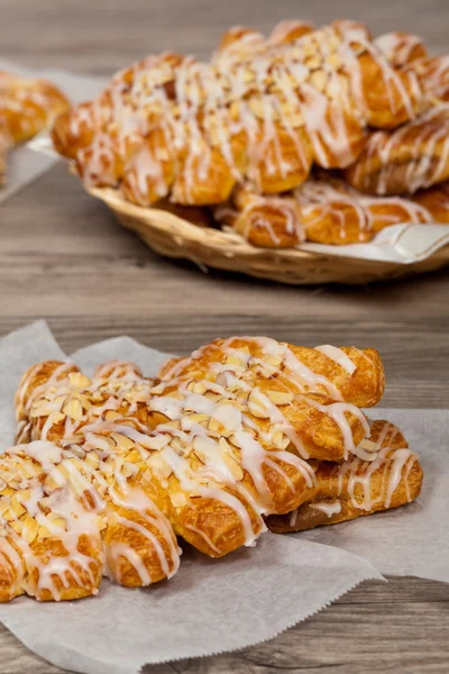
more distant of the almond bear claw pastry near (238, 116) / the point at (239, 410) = The almond bear claw pastry near (238, 116)
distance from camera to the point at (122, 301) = 70 centimeters
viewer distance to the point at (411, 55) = 74 centimeters
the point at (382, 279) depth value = 70 centimeters
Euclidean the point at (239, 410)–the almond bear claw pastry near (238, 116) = 20 centimeters
